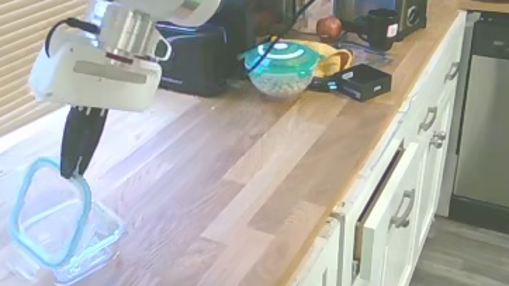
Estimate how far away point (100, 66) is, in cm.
67.2
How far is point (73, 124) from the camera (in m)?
0.692
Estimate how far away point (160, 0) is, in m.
0.574
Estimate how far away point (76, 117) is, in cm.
68.8
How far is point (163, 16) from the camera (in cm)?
60.4
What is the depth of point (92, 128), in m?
0.708
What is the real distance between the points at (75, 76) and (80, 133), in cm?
8.5
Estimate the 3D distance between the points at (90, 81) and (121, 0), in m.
0.135
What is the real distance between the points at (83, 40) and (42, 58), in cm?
4.9
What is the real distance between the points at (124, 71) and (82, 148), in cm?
11.2
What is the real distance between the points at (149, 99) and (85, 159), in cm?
12.4
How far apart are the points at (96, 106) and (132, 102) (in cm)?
6.1
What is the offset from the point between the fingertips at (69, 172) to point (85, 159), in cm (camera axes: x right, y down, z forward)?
2.0, -1.6, -0.1
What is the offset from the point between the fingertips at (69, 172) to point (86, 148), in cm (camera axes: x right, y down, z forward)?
2.3, -3.1, -0.7
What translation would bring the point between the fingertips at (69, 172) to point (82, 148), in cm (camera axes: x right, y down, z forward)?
2.0, -3.2, -1.4
